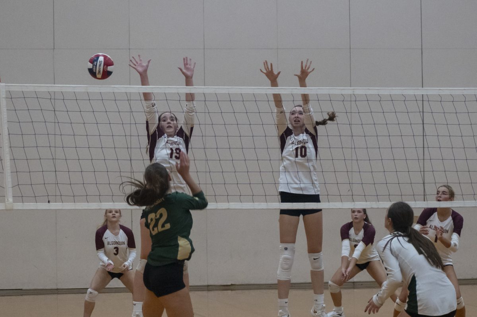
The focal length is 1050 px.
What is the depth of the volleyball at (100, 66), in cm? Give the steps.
Edges: (87, 66), (114, 66)
Physical size ≈ 27.7 cm
Apparent size = 114 − 87 = 27 px
Distance = focal length × physical size / apparent size = 1050 × 27.7 / 27 = 1077.2 cm
